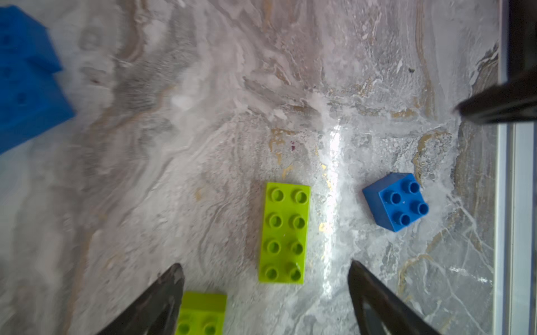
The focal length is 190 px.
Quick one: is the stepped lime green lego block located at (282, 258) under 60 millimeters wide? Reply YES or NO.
YES

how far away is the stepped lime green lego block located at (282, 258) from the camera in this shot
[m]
Close to 0.129 meters.

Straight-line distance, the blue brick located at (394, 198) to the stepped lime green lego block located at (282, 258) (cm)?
They're about 9.2 centimeters apart.

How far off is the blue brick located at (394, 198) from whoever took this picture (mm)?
I'd say 139 millimeters.

